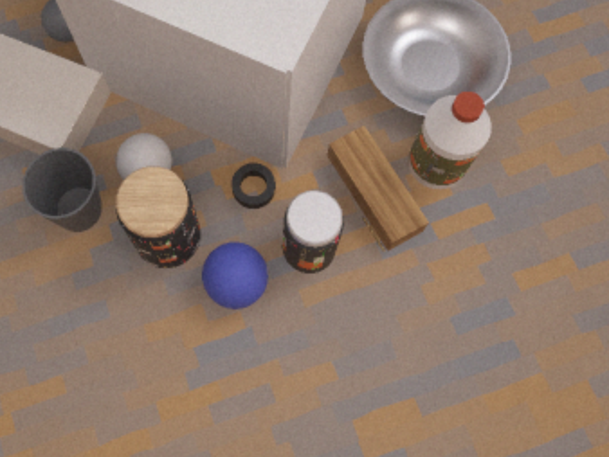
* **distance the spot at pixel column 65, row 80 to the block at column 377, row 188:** 39cm
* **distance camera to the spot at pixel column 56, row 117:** 94cm
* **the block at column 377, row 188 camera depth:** 95cm
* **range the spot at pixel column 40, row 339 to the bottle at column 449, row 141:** 51cm
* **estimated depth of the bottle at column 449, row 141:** 87cm
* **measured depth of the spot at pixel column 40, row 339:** 93cm
